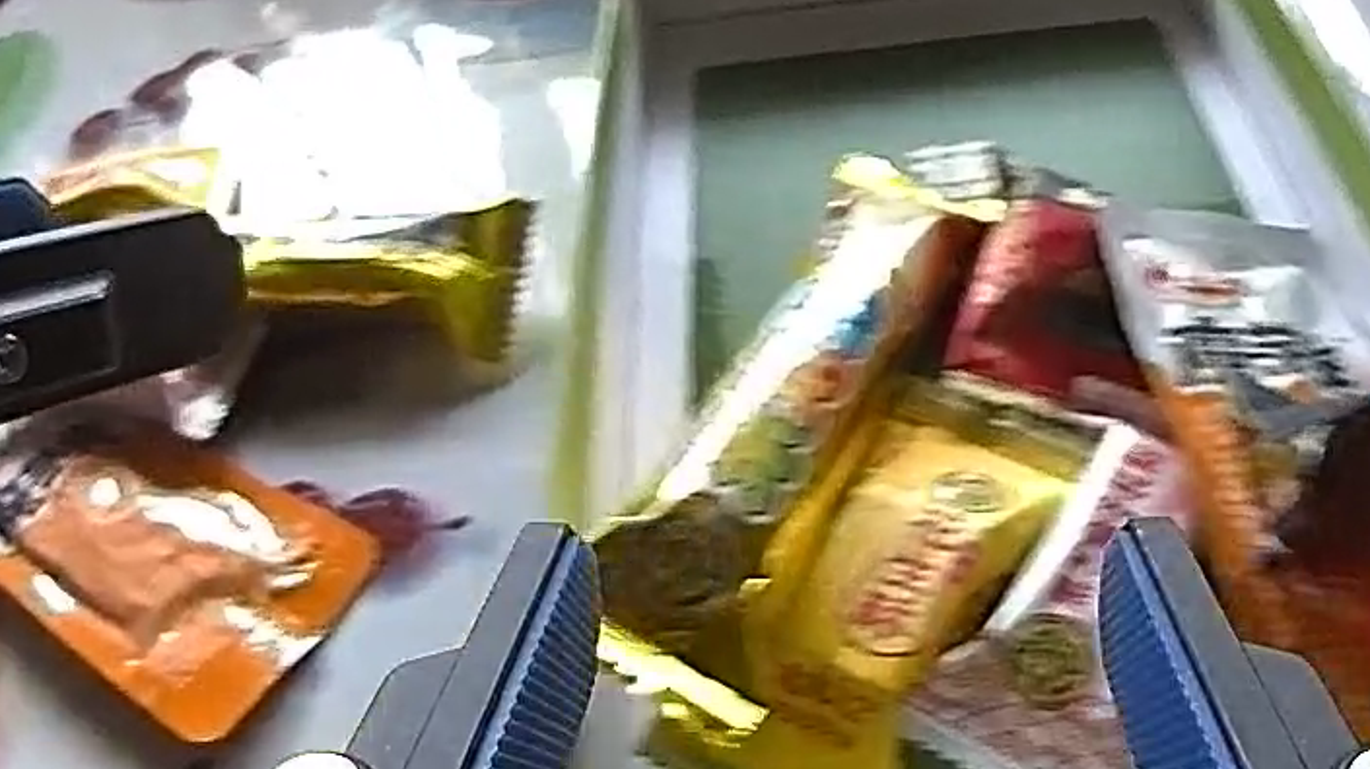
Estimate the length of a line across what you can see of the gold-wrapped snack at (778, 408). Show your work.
Physical size ≈ 2.2 cm
Opposite edges: (725, 373), (842, 450)
Size in the image = √((842 − 725)² + (450 − 373)²) = 140 px
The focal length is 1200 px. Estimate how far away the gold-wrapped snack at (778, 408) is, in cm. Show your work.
Depth = focal length × physical size / size in the image = 1200 × 2.2 / 140 = 18.9 cm
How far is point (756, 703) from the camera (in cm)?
15.2
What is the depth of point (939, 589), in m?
0.17
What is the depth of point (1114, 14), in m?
0.30
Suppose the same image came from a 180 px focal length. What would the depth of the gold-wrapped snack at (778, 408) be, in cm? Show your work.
Depth = focal length × physical size / size in the image = 180 × 2.2 / 140 = 2.8 cm
